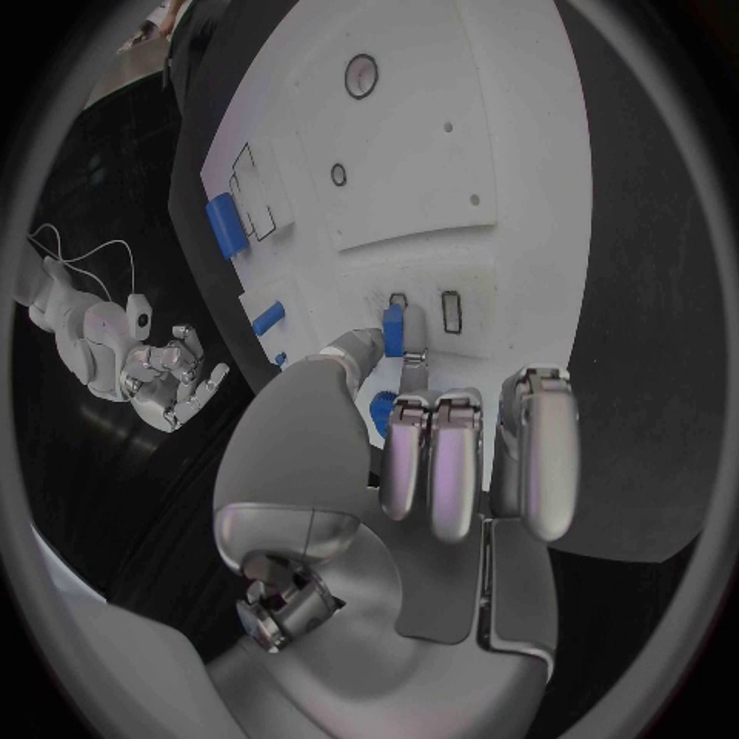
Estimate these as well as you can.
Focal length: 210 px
distance camera to point (462, 233): 9.9 cm
sensor-to-point (458, 242) distance: 10.3 cm
closer to camera (point (193, 454) vs point (293, 331)): point (293, 331)
